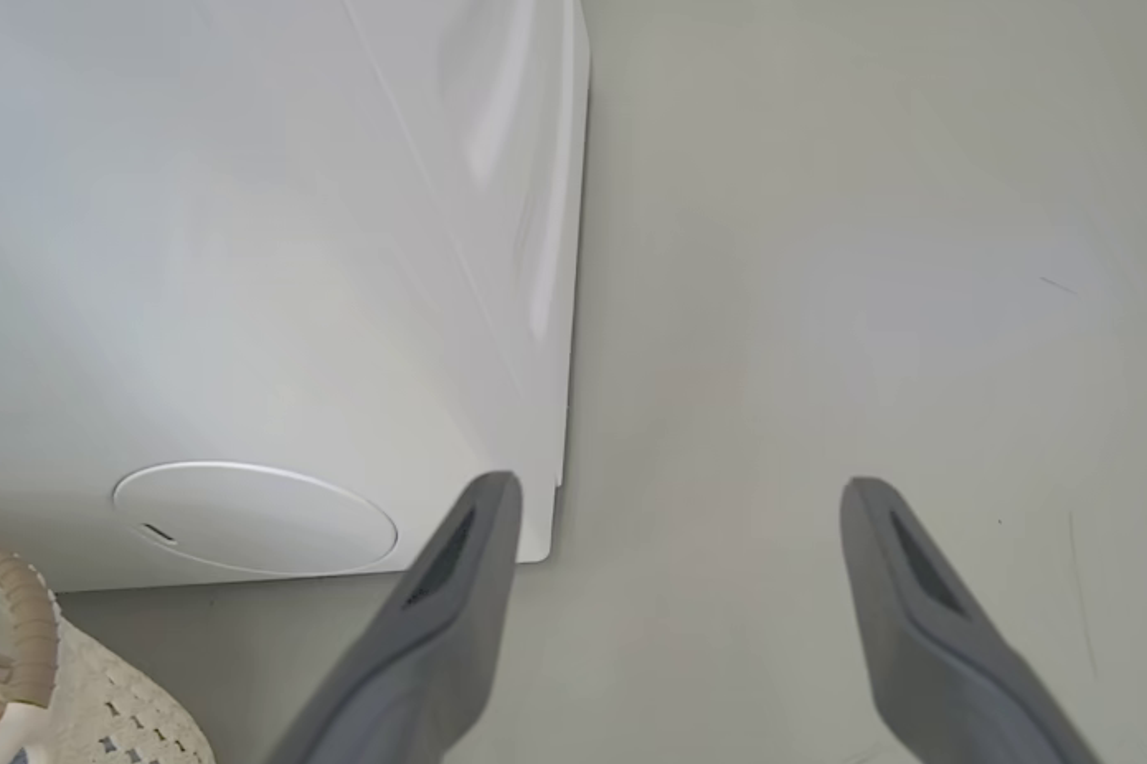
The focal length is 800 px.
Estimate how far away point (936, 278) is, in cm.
42.5
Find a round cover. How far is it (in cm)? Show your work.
Position in the image: (254, 520)
Edges: (109, 496), (396, 543)
Size in pixels = √((396 - 109)² + (543 - 496)²) = 291 px
Physical size ≈ 10.3 cm
Distance from the camera = focal length × physical size / size in pixels = 800 × 10.3 / 291 = 28.3 cm
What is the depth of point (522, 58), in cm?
34.7
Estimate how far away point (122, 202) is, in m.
0.17
